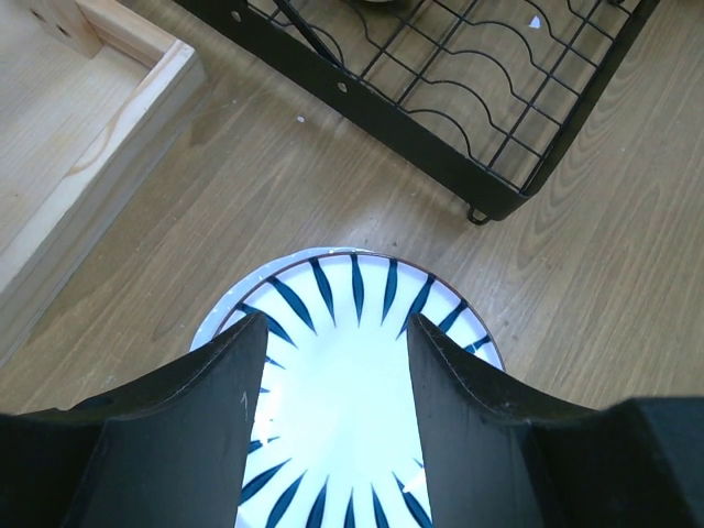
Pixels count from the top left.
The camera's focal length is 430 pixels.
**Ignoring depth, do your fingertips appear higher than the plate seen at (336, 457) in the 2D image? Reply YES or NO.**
YES.

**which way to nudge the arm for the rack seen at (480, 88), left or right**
Horizontally, the rack seen at (480, 88) is offset from the gripper to the right.

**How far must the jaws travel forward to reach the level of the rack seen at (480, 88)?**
The rack seen at (480, 88) lies ahead of the gripper tips, along the gripper axis, by 28.8 cm.

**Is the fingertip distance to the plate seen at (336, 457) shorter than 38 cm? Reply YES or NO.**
YES

